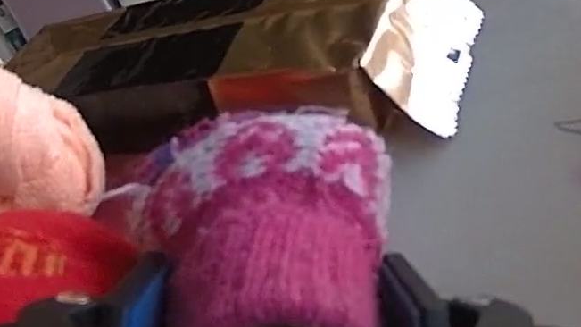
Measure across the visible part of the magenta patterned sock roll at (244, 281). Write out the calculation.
Real size ≈ 3.7 cm
Edges: (170, 281), (376, 281)
Apparent size = 376 − 170 = 206 px
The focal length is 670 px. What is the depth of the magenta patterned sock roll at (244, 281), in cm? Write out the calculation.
Distance = focal length × real size ÷ apparent size = 670 × 3.7 ÷ 206 = 12.0 cm
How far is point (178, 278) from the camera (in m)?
0.12
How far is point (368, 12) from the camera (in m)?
0.23
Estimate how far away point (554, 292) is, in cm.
15.2
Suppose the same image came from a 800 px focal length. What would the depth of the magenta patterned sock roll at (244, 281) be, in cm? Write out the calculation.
Distance = focal length × real size ÷ apparent size = 800 × 3.7 ÷ 206 = 14.4 cm
